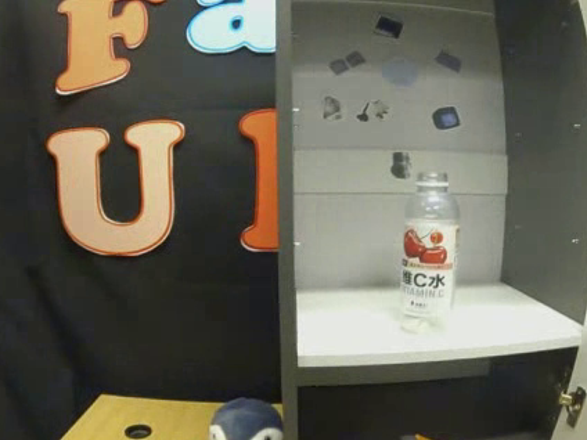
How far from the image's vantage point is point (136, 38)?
32.94 inches

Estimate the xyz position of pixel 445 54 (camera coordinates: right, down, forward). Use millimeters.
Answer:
(254, -321, 664)

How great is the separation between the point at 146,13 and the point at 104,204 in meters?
0.489

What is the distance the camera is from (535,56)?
538 millimetres

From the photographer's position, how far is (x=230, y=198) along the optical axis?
2.743 feet

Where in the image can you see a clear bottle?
(428, 251)

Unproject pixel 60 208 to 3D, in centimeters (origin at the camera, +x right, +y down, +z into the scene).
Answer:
(-50.8, -3.6, 86.2)

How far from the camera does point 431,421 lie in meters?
0.548

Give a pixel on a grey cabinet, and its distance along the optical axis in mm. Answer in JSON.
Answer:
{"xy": [285, 161], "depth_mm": 383}

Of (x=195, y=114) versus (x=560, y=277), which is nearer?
(x=560, y=277)

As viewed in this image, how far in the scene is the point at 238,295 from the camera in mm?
849

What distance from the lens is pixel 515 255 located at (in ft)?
2.088

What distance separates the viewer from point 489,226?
0.682 meters

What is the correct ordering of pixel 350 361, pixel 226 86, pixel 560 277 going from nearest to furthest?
pixel 350 361
pixel 560 277
pixel 226 86

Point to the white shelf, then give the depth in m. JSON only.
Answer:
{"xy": [377, 334], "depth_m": 0.460}

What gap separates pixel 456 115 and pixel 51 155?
81.6cm

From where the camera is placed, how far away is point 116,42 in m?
0.838

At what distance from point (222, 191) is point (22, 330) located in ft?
2.015

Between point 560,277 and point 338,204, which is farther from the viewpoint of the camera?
point 338,204

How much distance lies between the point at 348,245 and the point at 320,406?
29.1 centimetres
